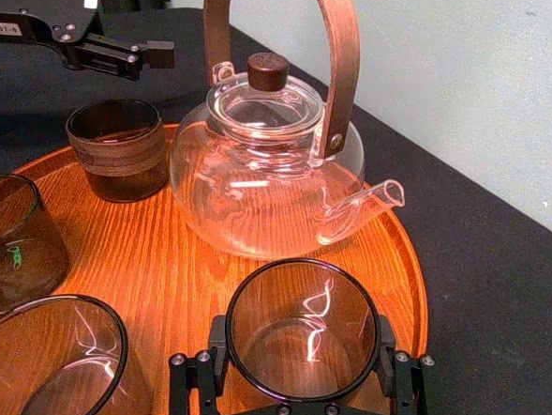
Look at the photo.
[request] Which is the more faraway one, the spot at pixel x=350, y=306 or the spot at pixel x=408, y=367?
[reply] spot at pixel x=350, y=306
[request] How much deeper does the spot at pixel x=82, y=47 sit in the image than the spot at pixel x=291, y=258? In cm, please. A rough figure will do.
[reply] 7
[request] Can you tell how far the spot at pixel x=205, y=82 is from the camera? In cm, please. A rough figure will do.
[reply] 50
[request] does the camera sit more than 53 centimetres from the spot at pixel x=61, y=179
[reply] no
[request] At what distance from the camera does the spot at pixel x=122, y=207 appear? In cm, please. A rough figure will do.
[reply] 31
